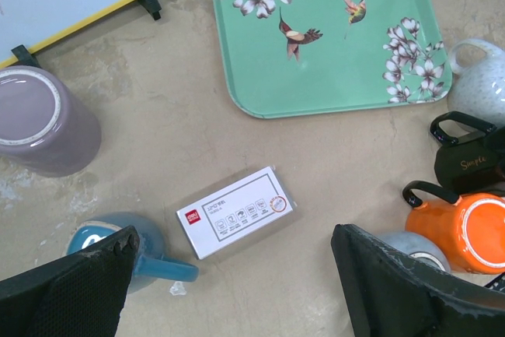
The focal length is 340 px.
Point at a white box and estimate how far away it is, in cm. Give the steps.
Pixel: (236, 212)
Edge pixels: (187, 236), (281, 186)
Span in pixels = √((281 − 187)² + (236 − 186)²) = 106 px
Actual span ≈ 11.1 cm
Distance = focal length × actual span ÷ span in pixels = 340 × 11.1 ÷ 106 = 35.6 cm
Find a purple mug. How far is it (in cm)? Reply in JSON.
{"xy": [34, 122], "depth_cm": 28.6}
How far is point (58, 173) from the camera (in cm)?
35.0
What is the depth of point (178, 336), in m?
0.347
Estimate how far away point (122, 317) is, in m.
0.342
